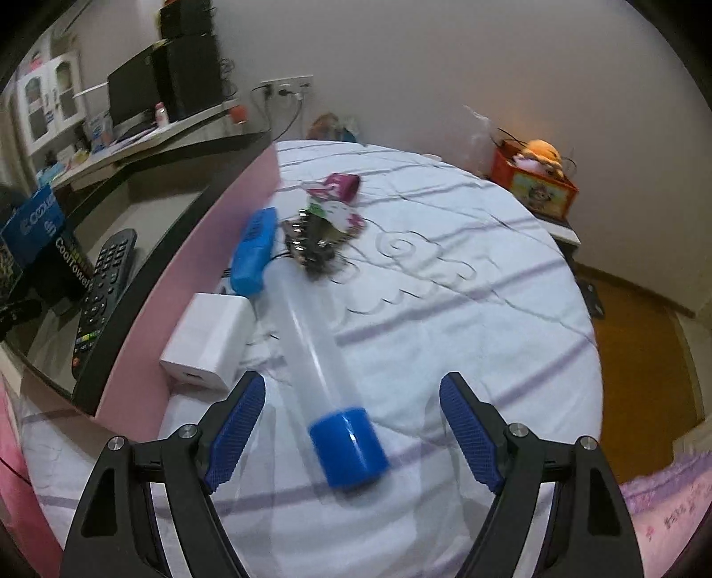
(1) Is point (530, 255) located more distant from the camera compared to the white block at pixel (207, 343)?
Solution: yes
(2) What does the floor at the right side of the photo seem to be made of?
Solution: Brown wood or wood-look flooring
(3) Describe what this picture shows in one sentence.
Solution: Two black gripper fingers reach over a round table covered with a striped white cloth, which holds a translucent tube with a blue end, a white block, a few small items and an open box with a remote control in it.
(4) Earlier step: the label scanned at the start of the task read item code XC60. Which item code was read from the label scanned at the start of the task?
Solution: XC60
